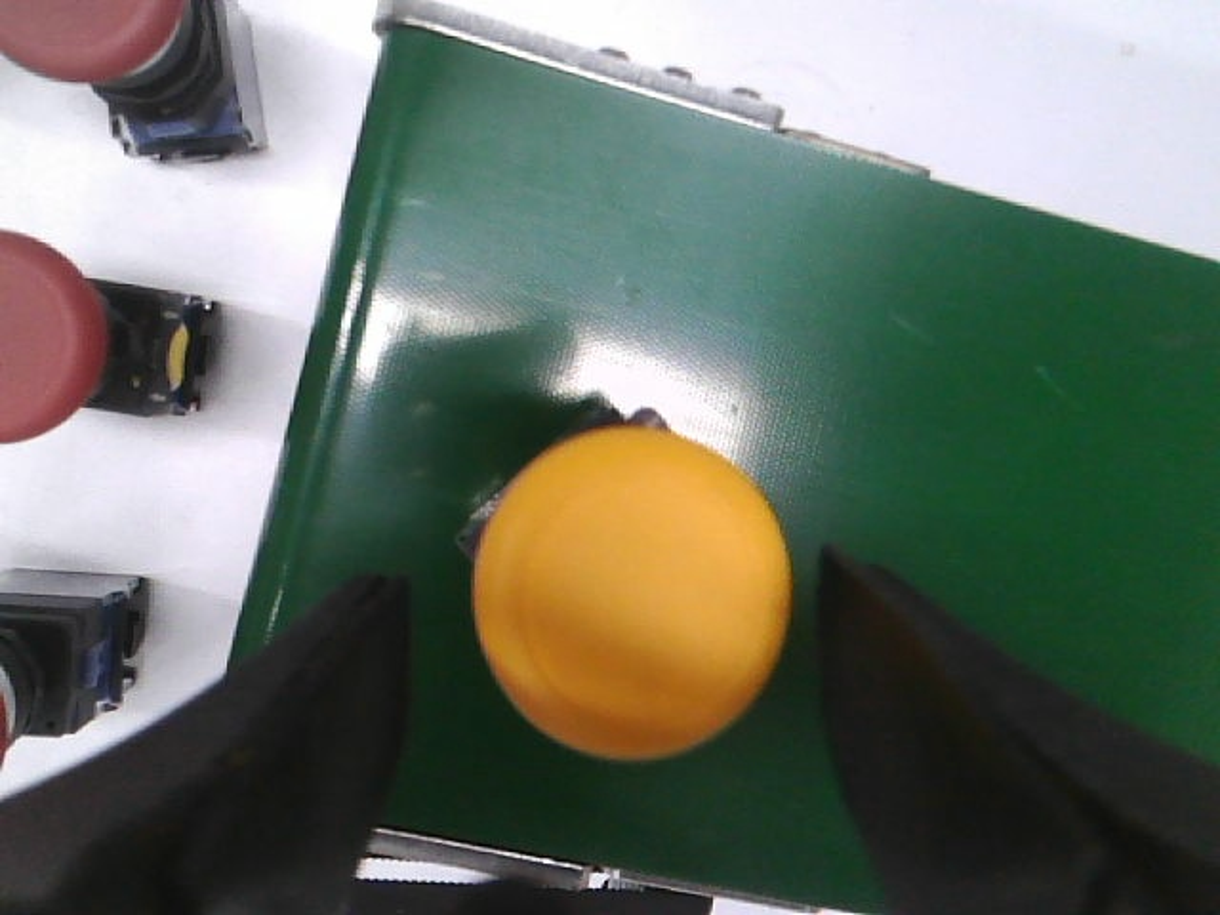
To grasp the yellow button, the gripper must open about 4.1cm.
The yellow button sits 11.8cm from the camera.
